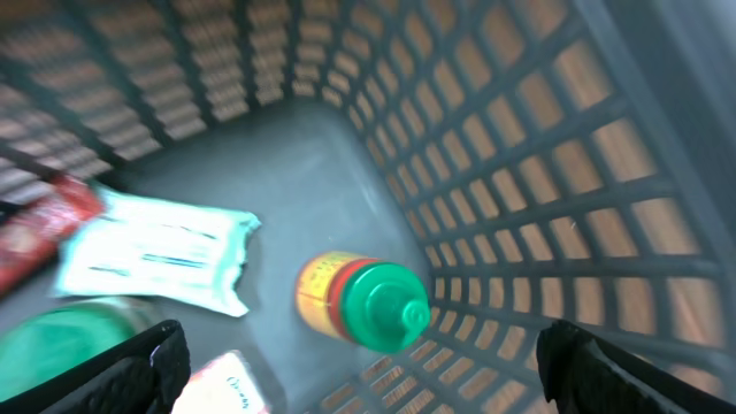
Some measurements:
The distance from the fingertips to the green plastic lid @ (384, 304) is 6.5 centimetres.
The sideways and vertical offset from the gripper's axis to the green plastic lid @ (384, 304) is 0.7 centimetres right and 3.5 centimetres down.
